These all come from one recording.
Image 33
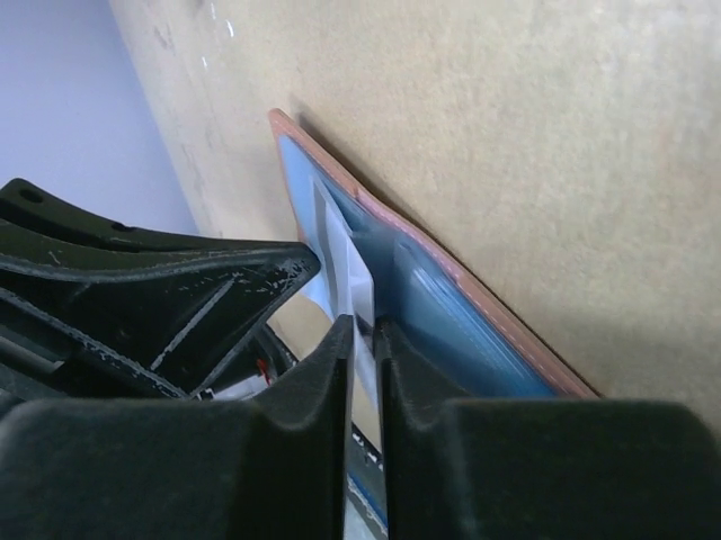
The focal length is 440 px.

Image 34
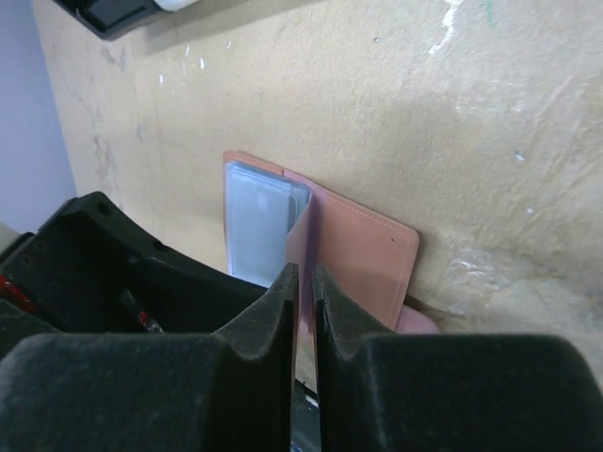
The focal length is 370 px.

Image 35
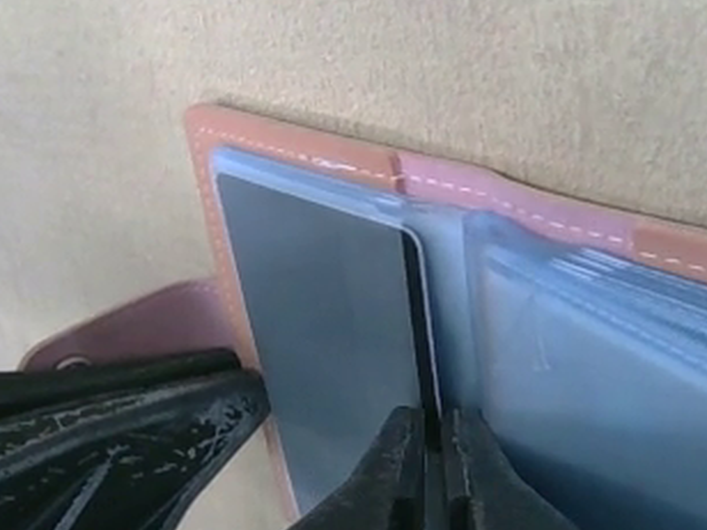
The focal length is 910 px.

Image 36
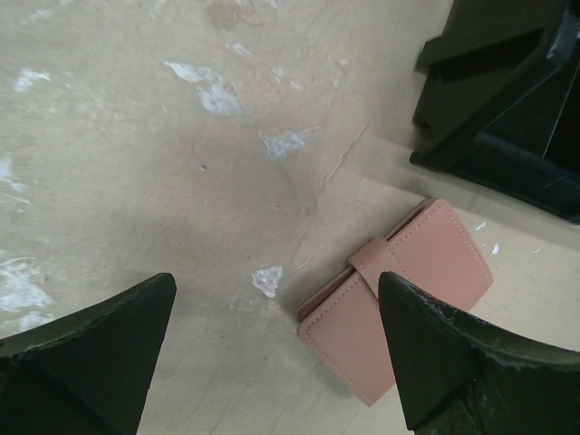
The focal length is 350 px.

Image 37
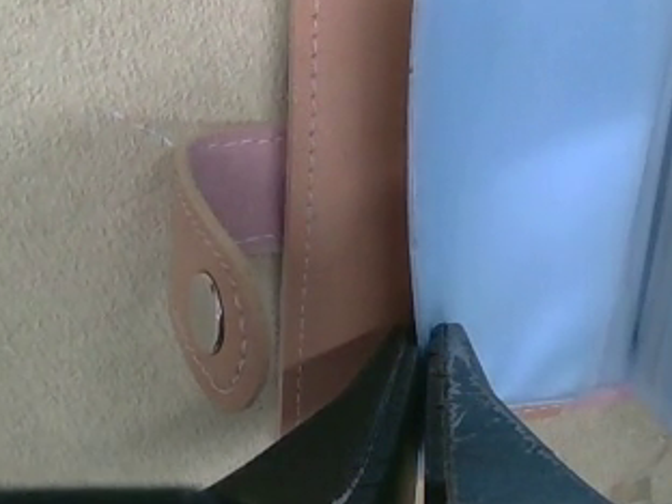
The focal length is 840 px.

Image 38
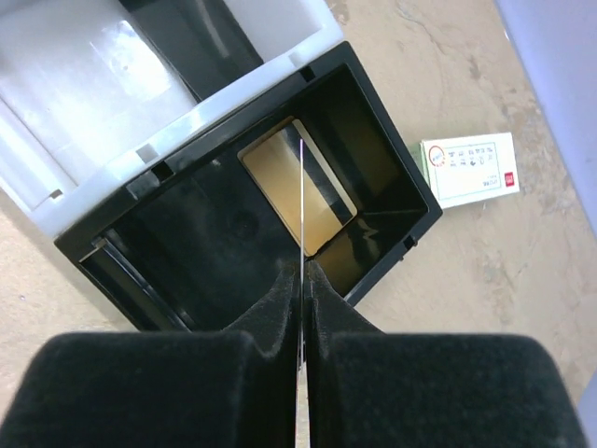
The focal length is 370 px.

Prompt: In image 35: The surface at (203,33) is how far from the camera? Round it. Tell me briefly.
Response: 17 cm.

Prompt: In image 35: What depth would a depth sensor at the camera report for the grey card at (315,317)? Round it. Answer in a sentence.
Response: I'd estimate 16 cm.

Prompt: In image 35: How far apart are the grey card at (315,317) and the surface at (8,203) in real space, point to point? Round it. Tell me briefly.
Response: Best guess: 17 cm.

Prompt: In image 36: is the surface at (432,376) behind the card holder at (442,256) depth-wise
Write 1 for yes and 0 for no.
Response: 0

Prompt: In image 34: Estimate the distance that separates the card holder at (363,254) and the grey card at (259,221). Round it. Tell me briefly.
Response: 8 cm

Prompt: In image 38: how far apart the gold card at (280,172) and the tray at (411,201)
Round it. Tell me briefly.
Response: Straight line: 9 cm.

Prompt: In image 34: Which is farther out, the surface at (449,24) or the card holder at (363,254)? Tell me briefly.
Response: Farther: the card holder at (363,254)

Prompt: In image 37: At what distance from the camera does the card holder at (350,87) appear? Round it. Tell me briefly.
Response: About 13 cm from the camera.

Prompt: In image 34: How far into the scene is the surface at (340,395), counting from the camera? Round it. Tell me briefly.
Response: Depth: 5 cm.

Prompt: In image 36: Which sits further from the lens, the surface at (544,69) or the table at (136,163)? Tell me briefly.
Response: the table at (136,163)

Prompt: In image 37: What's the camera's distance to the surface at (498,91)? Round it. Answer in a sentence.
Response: I'd estimate 13 cm.

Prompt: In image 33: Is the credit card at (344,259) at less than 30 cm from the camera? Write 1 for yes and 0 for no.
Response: 1

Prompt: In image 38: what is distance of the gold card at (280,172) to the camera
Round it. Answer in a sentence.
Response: Its depth is about 26 cm.

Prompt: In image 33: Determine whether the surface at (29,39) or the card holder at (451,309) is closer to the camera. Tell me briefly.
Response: The card holder at (451,309), I think.

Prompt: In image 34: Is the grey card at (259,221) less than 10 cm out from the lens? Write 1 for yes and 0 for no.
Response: 0

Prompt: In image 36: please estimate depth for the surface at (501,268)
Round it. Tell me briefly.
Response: 23 cm from the camera.

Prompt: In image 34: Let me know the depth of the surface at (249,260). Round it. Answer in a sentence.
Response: Its depth is about 26 cm.

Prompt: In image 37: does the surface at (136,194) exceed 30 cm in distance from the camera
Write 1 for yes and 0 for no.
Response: 0

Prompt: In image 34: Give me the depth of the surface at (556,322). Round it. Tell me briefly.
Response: About 14 cm from the camera.

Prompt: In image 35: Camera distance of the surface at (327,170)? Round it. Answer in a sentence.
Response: The camera is 15 cm from the surface at (327,170).

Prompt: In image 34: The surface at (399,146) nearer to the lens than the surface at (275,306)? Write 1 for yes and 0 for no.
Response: 0

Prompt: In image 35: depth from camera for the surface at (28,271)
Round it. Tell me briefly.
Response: Roughly 31 cm.

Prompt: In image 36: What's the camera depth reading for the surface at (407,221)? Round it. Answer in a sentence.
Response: The depth is 20 cm.

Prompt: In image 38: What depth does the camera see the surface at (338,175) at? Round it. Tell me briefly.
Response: Approximately 28 cm.

